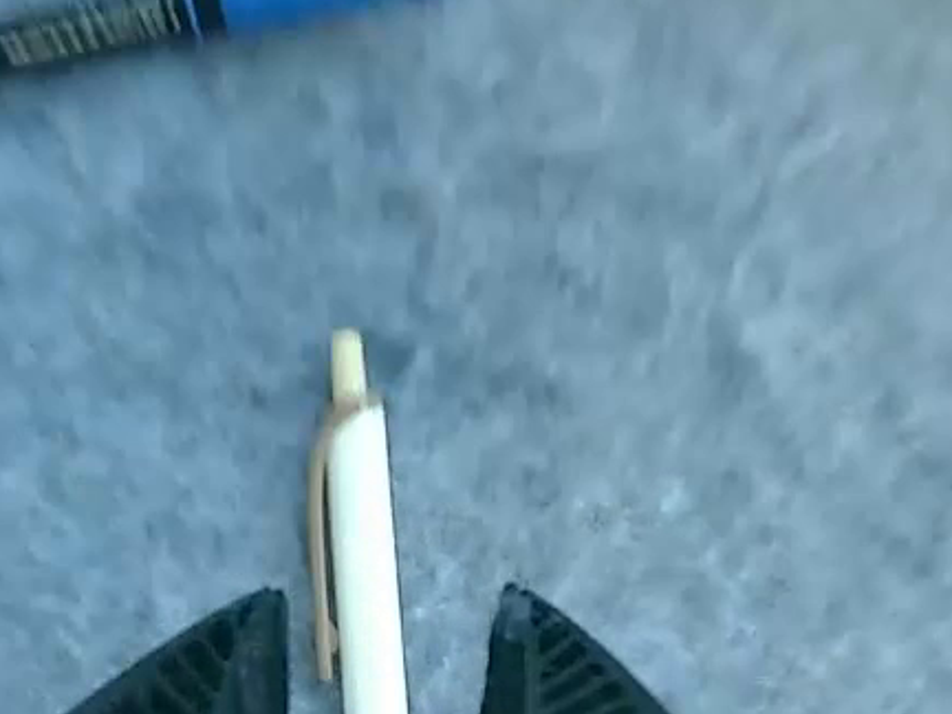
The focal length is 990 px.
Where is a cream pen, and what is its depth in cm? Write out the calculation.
Pixel: (369, 651)
Edge pixels: (316, 649), (401, 643)
Size in pixels = √((401 - 316)² + (649 - 643)²) = 85 px
Real size ≈ 1.5 cm
Distance from the camera = focal length · real size / size in pixels = 990 · 1.5 / 85 = 17.5 cm
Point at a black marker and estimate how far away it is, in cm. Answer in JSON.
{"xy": [47, 36], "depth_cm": 17.3}
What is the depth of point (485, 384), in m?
0.17
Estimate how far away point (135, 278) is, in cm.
17.4
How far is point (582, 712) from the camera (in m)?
0.10
